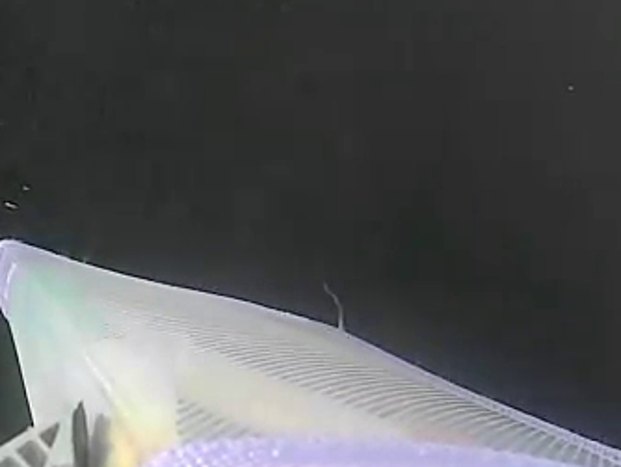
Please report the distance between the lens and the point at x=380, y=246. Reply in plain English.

The z-distance from the camera to the point at x=380, y=246 is 34.5 cm.

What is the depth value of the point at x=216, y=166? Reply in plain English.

From the viewpoint of this photo, the point at x=216, y=166 is 32.5 cm away.

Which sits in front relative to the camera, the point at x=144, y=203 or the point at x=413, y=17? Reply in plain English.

For the point at x=144, y=203 versus the point at x=413, y=17, closer to the camera is the point at x=144, y=203.

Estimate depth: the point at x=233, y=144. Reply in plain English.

The point at x=233, y=144 is at a depth of 33.0 cm.

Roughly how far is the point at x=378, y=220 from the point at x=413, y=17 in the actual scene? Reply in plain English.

The direct distance between the point at x=378, y=220 and the point at x=413, y=17 works out to 9.0 cm.

